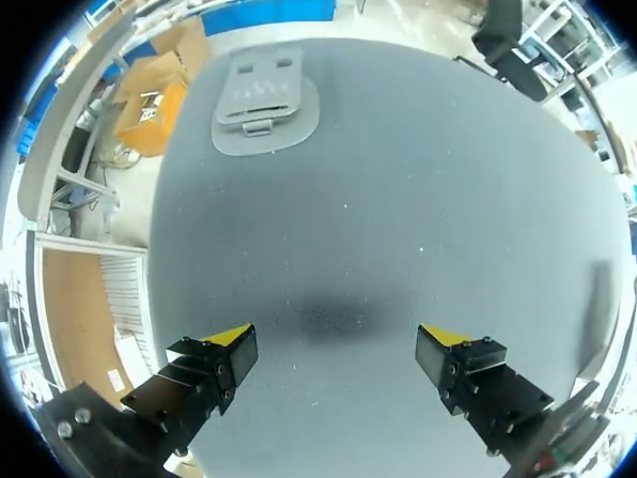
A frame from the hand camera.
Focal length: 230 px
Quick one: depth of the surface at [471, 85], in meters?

0.164 meters.

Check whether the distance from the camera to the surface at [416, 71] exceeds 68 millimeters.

Yep.

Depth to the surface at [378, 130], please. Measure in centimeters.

15.0 centimeters.

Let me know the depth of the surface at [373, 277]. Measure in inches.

5.3 inches.

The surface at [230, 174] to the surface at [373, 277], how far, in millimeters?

119 millimeters.

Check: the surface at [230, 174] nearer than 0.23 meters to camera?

Yep.

